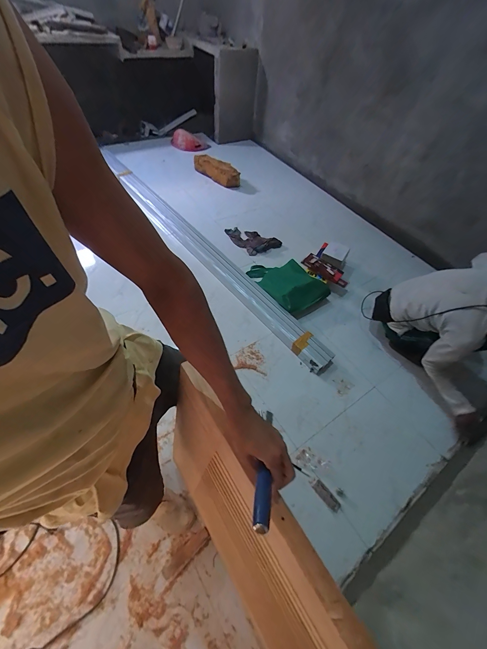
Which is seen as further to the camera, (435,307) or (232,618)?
(435,307)

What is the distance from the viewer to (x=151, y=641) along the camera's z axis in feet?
2.765

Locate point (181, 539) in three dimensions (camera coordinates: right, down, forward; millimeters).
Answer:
(-237, 825, 1004)

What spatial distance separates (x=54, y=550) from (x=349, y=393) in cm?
141.0

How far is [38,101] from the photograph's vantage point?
0.174 metres

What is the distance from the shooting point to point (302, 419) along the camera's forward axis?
132.2cm

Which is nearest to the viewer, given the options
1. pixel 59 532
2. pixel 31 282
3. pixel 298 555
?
pixel 31 282

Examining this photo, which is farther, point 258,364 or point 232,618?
point 258,364

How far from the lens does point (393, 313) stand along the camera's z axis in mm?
1395

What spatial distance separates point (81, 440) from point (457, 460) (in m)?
1.499

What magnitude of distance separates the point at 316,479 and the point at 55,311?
124.4 centimetres

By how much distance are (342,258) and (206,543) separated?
1708mm

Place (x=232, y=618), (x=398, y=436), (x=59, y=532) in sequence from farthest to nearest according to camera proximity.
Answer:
(x=398, y=436) → (x=59, y=532) → (x=232, y=618)

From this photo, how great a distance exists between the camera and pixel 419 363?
4.661 ft

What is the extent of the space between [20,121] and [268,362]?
4.592ft

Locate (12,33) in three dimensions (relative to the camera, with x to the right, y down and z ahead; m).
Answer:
(-0.138, -0.173, 0.156)

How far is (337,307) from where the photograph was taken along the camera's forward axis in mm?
1715

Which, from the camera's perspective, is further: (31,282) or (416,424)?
(416,424)

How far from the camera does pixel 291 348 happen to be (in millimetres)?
1503

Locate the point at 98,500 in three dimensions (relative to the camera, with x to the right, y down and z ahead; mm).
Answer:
(-231, 281, 418)

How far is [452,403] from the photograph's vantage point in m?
1.296

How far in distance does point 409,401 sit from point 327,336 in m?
0.543

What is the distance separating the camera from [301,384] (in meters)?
1.423
